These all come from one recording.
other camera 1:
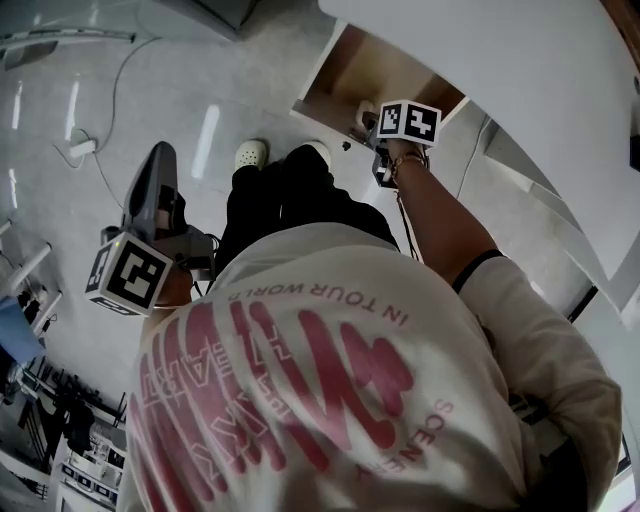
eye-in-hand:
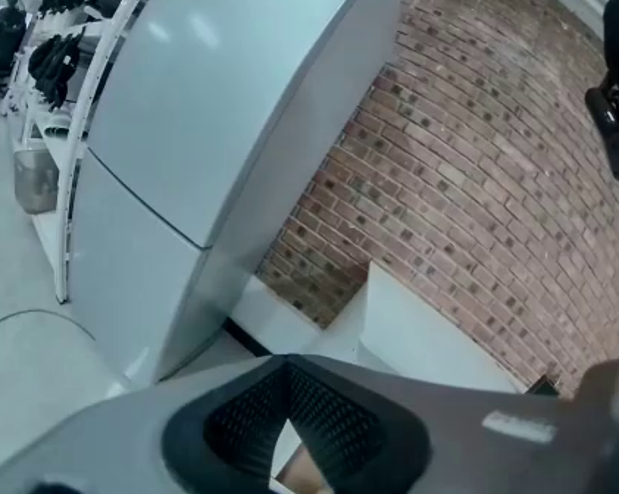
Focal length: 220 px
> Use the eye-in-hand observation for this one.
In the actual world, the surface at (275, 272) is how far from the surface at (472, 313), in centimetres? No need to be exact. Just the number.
91
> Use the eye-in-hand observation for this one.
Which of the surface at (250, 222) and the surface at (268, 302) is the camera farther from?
surface at (268, 302)
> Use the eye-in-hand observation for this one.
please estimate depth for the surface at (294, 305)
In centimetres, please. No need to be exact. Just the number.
105
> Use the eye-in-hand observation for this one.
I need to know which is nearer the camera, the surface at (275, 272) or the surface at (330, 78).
surface at (330, 78)
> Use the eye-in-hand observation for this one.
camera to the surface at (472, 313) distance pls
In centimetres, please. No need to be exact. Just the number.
85
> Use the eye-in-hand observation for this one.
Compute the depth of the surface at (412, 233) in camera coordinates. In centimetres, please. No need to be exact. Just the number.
87
